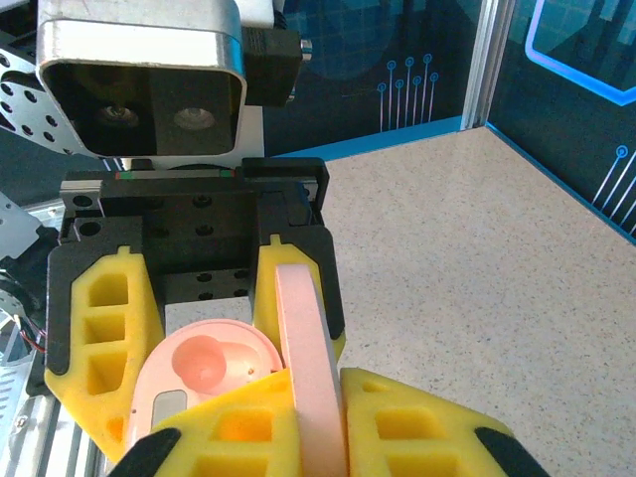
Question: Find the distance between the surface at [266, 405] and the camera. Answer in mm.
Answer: 71 millimetres

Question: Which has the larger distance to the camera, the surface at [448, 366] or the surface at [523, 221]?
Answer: The surface at [523, 221]

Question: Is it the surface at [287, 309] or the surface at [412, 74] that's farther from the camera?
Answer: The surface at [412, 74]

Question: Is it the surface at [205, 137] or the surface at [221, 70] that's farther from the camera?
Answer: The surface at [205, 137]

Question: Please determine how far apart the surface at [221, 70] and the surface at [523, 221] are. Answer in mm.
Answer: 605 millimetres

